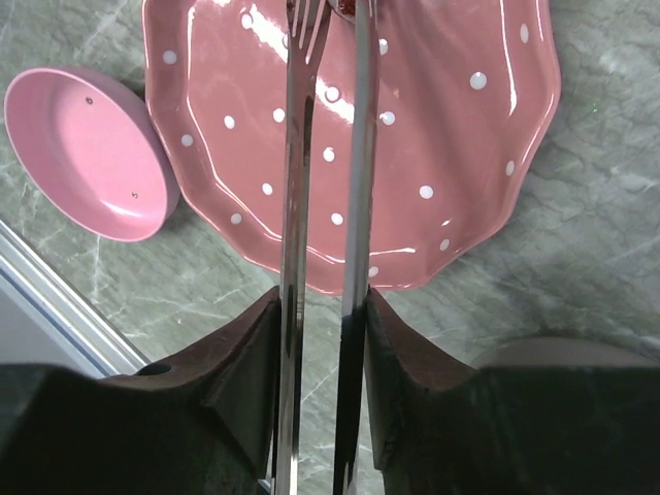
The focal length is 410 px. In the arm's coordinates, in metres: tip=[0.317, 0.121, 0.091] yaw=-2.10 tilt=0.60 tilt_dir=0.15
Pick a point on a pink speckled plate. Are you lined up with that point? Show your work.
Pink speckled plate: pixel (470, 69)
Going straight down, the gripper lands at: (382, 230)
Gap right in the picture: about 0.034 m
Gap up in the picture: about 0.076 m
Picture right, in the arm's axes = (cos(yaw), sin(yaw)) = (cos(-2.10), sin(-2.10)) = (-0.505, -0.863)
Picture up, in the arm's axes = (-sin(yaw), cos(yaw)) = (0.863, -0.505)
Move = gap right * picture right + gap up * picture up = 0.034 * (-0.505, -0.863) + 0.076 * (0.863, -0.505) = (0.048, -0.068) m
New position = tip + move = (0.317, 0.121) + (0.048, -0.068) = (0.365, 0.053) m
Length of the move = sqrt(0.048^2 + (-0.068)^2) = 0.083 m
Lined up (within 0.02 m)? 0.083 >= 0.02, so no
